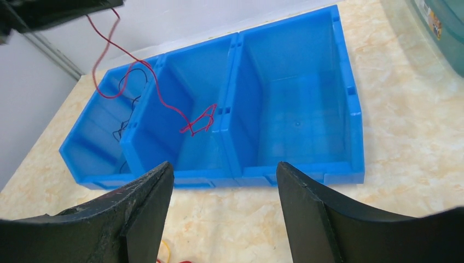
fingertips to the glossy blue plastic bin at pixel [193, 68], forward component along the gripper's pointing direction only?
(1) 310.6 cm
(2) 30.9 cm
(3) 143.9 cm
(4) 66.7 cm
(2)
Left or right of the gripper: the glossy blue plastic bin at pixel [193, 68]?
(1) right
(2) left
(2)
